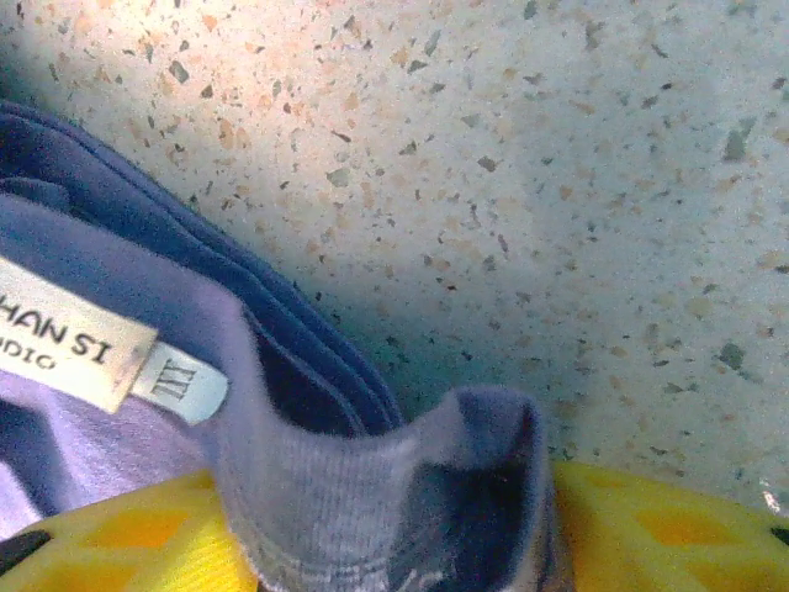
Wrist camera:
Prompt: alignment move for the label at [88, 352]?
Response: Left: 2.4 in, then up: 0.9 in

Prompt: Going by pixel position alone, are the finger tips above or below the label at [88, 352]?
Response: Below

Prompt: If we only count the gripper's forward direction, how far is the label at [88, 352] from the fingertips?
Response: 0.3 in

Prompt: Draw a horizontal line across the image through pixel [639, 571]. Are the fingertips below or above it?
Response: Above

